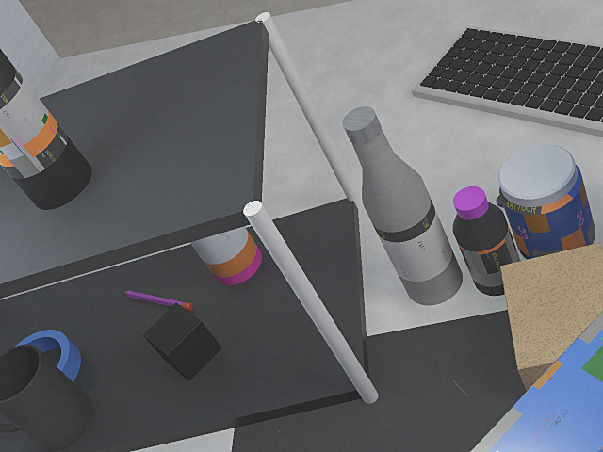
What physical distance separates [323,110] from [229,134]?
45.5 cm

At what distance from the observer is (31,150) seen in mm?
736

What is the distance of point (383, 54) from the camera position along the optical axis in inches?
48.11

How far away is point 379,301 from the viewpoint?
0.928 m

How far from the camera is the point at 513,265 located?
32.51 inches

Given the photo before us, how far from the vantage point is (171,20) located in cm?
325.0

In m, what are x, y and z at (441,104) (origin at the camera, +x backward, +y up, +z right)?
(-1.103, 0.151, 0.174)

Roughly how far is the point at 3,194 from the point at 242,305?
0.939 feet

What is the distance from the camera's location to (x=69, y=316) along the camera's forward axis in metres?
1.082

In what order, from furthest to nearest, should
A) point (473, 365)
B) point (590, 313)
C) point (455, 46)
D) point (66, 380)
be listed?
point (455, 46), point (66, 380), point (473, 365), point (590, 313)

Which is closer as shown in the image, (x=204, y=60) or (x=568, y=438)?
(x=568, y=438)

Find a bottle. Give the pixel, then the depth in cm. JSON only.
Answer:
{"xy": [402, 214], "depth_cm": 80.6}

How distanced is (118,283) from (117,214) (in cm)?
36.8

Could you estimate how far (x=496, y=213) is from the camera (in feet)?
2.696

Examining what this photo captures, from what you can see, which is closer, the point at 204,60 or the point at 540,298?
the point at 540,298

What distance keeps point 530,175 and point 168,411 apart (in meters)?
0.434

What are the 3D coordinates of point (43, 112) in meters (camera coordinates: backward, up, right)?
(-0.742, 0.095, -0.215)

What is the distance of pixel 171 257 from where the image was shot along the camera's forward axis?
1082 mm
